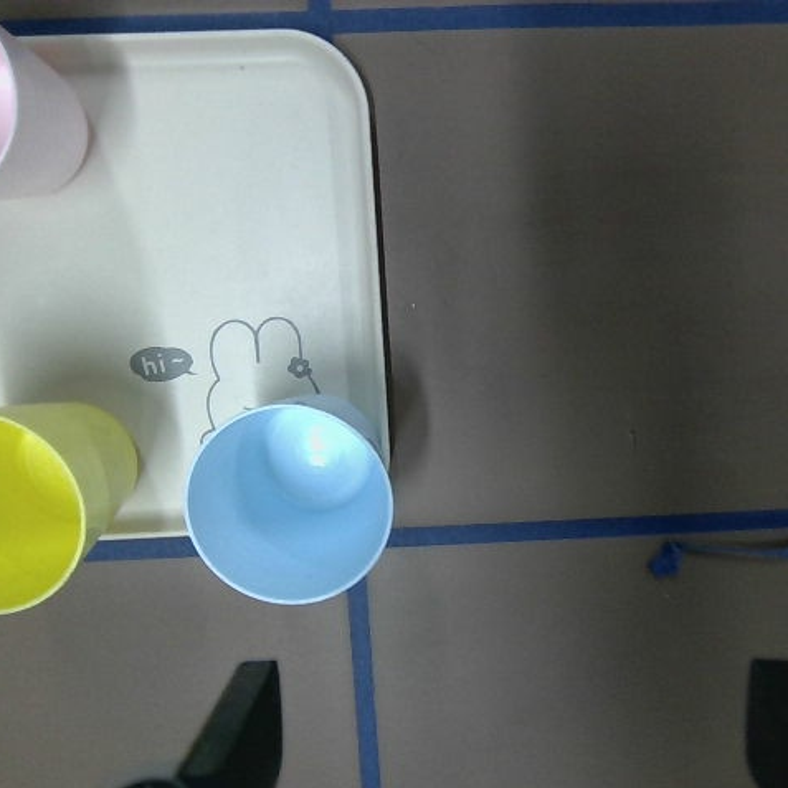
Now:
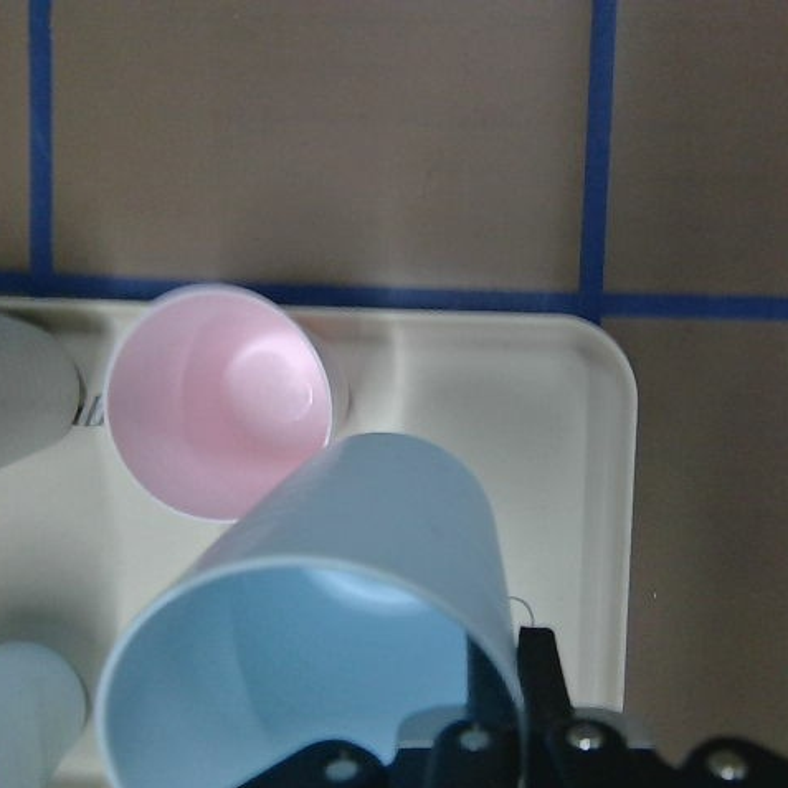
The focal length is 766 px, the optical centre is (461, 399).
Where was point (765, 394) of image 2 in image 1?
[493, 100]
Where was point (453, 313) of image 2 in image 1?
[182, 35]
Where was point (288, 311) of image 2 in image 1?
[14, 41]
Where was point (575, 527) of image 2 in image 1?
[326, 244]
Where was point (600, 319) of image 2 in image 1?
[331, 36]
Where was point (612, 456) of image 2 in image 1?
[352, 170]
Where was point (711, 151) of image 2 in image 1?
out of view
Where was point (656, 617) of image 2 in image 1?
[412, 325]
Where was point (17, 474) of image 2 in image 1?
out of view
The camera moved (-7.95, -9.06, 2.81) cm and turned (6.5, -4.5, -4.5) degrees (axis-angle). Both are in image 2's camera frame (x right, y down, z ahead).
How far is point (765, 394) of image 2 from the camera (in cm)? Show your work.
In image 1: (493, 100)
Lens distortion: small
Corrected for the turn = (493, 100) rotated by (-6.5, 4.5, 4.5) degrees = (571, 200)
Parallax in x = 571 - 765 = -194 px
Pixels from centre = 571 - 461 = 110 px
Depth = (focal length · move right - pixels from centre · move ahead) / parallax = (766 · (-7.95) - 110 · 2.81) / (-194) = (-6089.7 - 309.1) / (-194) = -6398.8 / (-194) = 33.0 cm
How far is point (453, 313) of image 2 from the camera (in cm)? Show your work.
In image 1: (182, 35)
Lens distortion: small
Corrected for the turn = (182, 35) rotated by (-6.5, 4.5, 4.5) degrees = (283, 127)
Parallax in y = 127 - 313 = -186 px
Pixels from centre = 127 - 399 = -272 px
Depth = (focal length · move down - pixels from centre · move ahead) / parallax = (766 · (-9.06) - (-272) · 2.81) / (-186) = (-6939.96 - (-764.32)) / (-186) = -6175.64 / (-186) = 33.2 cm
